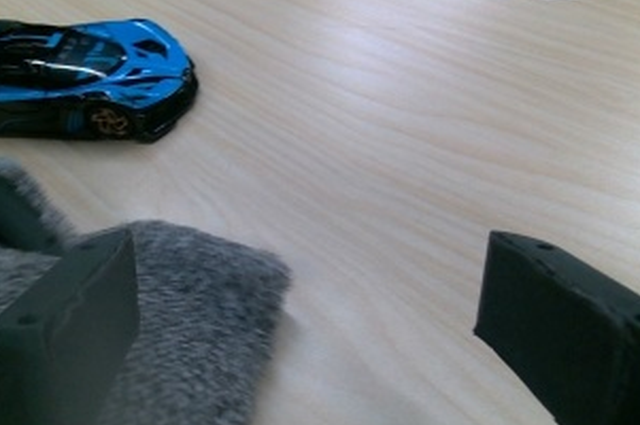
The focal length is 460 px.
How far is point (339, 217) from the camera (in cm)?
18.7
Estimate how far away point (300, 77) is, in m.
0.239
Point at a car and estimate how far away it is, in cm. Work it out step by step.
Pixel: (77, 81)
Edges: (49, 136), (58, 25)
Apparent size = sqrt((58 - 49)^2 + (136 - 25)^2) = 111 px
Real size: about 5.6 cm
Distance = focal length * real size / apparent size = 460 * 5.6 / 111 = 23.2 cm
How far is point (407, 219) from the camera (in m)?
0.184
